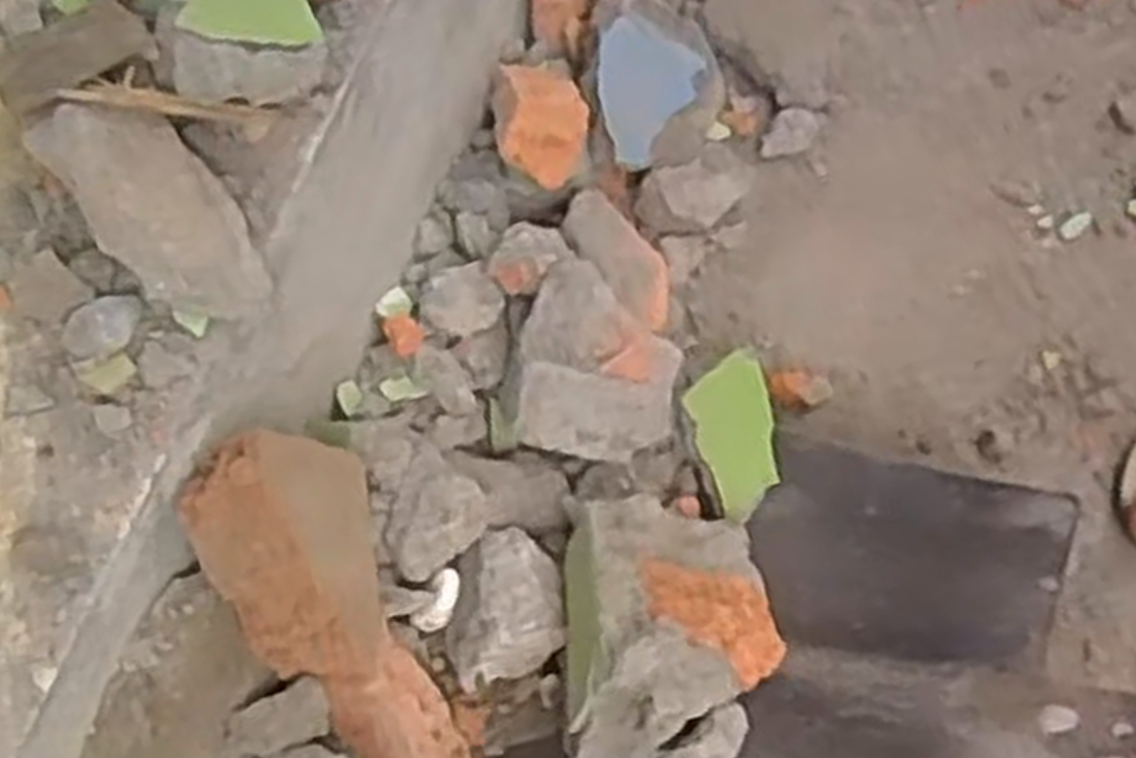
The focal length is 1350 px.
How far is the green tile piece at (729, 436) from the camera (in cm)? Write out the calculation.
Opposite edges: (712, 367), (753, 512)
Physical size ≈ 7.8 cm
Size in pixels = sqrt((753 - 712)^2 + (512 - 367)^2) = 151 px
Depth = focal length * physical size / size in pixels = 1350 * 7.8 / 151 = 69.7 cm
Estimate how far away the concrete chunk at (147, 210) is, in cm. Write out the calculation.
Opposite edges: (58, 103), (247, 316)
Physical size ≈ 12.3 cm
Size in pixels = sqrt((247 - 58)^2 + (316 - 103)^2) = 285 px
Depth = focal length * physical size / size in pixels = 1350 * 12.3 / 285 = 58.3 cm
